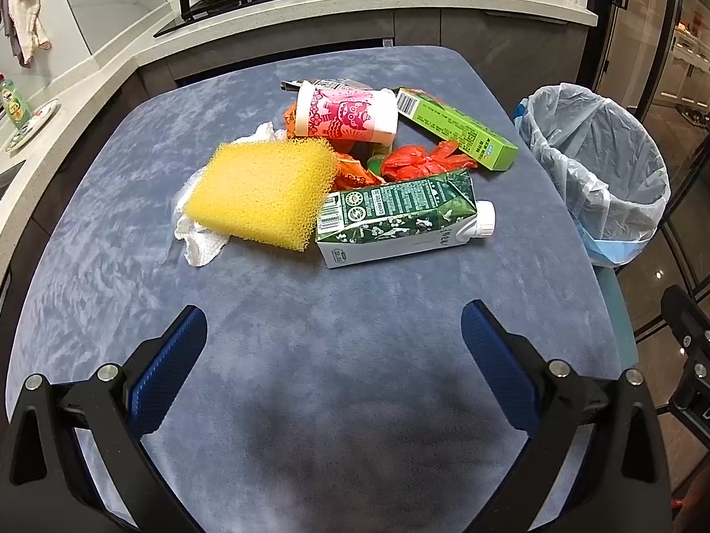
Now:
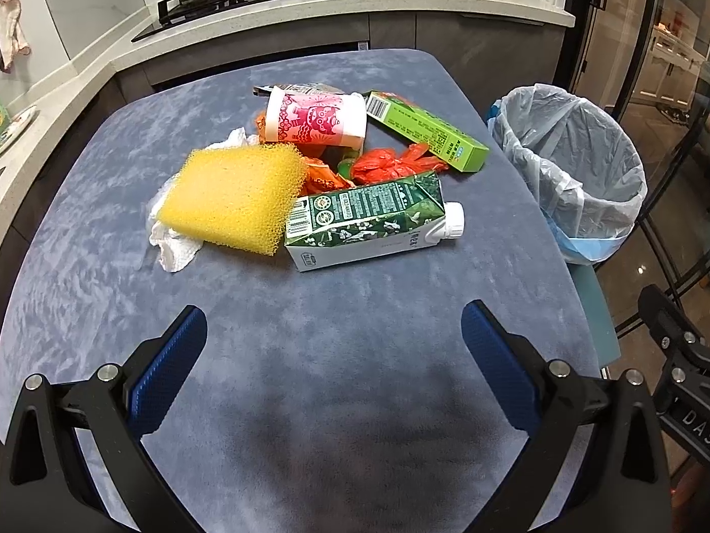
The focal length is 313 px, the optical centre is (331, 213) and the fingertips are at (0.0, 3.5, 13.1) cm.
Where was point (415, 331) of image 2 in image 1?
[444, 331]
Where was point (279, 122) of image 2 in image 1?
[309, 116]
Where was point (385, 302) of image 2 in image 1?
[416, 301]
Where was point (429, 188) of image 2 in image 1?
[461, 186]
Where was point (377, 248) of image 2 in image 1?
[408, 246]
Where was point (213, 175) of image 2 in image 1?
[243, 169]
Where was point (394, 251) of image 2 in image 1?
[424, 249]
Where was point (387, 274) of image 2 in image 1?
[417, 273]
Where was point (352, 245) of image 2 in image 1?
[383, 242]
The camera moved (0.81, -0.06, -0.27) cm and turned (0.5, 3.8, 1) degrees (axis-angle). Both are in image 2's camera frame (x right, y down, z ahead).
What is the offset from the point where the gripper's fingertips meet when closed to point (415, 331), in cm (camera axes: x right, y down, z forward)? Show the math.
Same point in image 1: (444, 331)
Lens distortion: too large to triangulate
Estimated depth ≈ 20.4 cm
Right of the camera ≈ 5.9 cm
Down from the camera ≈ 8.4 cm
Offset = (right, down, depth) − fingertips = (5.9, 8.4, 20.4) − (0.0, 3.5, 13.1) = (5.9, 4.9, 7.3) cm
Is that point where the fingertips would close? no
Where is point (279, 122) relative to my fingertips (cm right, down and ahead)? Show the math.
Same point in image 1: (309, 116)
Lens distortion: small
Without the rotation = (309, 116) rotated by (-0.5, -3.8, -1) degrees = (286, 119)
Parallax in x = 286 − 279 = 7 px, too small to triangulate
Estimated depth ≈ 25.1 cm
Right of the camera ≈ -4.3 cm
Down from the camera ≈ -7.6 cm
Offset = (right, down, depth) − fingertips = (-4.3, -7.6, 25.1) − (0.0, 3.5, 13.1) = (-4.3, -11.1, 12.0) cm
Is that point where the fingertips would close? no
